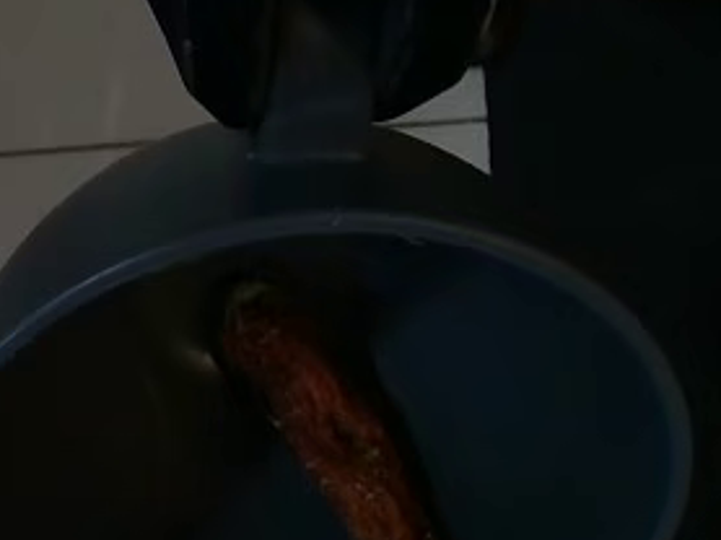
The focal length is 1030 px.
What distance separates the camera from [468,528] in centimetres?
17.4

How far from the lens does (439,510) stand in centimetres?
17.8

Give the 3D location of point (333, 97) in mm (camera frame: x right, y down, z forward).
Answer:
(-3, -15, 91)

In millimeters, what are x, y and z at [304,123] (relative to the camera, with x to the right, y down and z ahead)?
(-5, -13, 92)

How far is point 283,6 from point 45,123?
0.604 m

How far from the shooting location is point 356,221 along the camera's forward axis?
0.090m

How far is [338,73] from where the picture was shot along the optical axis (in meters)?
0.089

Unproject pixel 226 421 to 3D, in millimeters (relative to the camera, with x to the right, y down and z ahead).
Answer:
(-25, 29, 194)

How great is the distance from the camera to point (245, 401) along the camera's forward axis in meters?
0.194

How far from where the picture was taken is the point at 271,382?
171 mm

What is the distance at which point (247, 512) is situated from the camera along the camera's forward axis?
19.1cm

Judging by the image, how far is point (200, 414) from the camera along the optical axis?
0.627ft

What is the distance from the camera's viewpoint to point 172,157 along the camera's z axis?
110 mm
